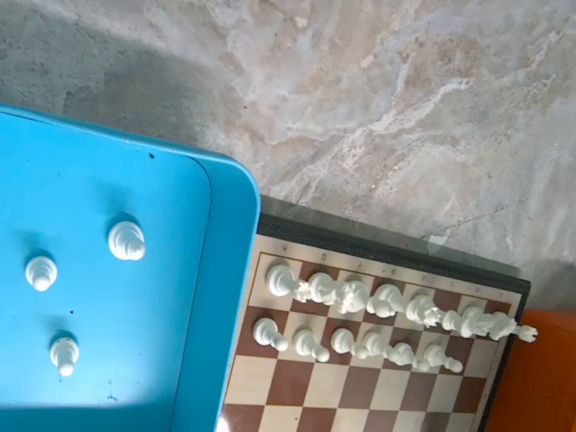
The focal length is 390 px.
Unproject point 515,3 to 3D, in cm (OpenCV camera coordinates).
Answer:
(15.1, -13.8, 35.0)

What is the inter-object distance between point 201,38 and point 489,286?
28.8 centimetres

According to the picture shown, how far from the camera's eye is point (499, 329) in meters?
0.335

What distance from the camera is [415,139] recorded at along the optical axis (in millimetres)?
318

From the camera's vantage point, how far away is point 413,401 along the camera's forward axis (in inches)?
13.27

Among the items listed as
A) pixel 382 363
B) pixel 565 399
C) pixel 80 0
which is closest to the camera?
pixel 80 0

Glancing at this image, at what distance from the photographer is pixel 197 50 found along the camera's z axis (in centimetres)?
21.9

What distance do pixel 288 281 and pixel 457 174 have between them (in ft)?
0.580

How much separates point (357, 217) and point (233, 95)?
0.121m

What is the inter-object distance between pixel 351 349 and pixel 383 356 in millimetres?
29

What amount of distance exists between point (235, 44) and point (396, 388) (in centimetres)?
25.7

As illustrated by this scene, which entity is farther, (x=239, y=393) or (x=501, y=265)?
(x=501, y=265)

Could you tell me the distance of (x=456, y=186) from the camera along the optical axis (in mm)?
348

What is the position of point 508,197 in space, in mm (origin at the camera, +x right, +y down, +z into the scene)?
(170, -11, 385)

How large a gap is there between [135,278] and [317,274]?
0.114 m

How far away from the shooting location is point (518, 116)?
0.374 meters

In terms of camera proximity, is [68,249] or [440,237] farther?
[440,237]

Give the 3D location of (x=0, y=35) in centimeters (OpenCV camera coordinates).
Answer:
(-13.3, -8.0, 16.4)

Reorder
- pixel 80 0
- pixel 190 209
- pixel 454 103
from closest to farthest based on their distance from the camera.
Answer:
pixel 80 0
pixel 190 209
pixel 454 103

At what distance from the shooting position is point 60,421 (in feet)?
0.635

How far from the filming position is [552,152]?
0.405m

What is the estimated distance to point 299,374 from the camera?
0.270m
